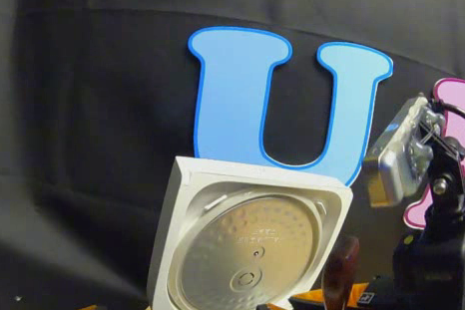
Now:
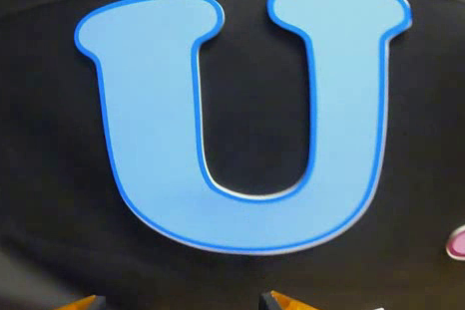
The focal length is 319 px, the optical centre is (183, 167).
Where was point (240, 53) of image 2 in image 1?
[296, 76]
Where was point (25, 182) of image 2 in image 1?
[98, 144]
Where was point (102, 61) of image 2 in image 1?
[206, 63]
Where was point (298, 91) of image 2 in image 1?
[325, 104]
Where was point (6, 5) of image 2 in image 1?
[123, 2]
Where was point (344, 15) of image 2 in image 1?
[357, 64]
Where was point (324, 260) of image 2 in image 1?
hidden
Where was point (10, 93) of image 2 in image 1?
[110, 69]
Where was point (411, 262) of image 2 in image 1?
[381, 224]
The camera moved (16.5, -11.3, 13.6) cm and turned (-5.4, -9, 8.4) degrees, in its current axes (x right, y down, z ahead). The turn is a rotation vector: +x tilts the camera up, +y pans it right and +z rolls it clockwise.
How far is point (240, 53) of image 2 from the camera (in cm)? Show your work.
In image 1: (296, 76)
Lens distortion: too large to triangulate
Estimated depth ≈ 28.0 cm
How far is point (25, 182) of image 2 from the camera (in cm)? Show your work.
In image 1: (98, 144)
Lens distortion: too large to triangulate
Estimated depth ≈ 44.5 cm
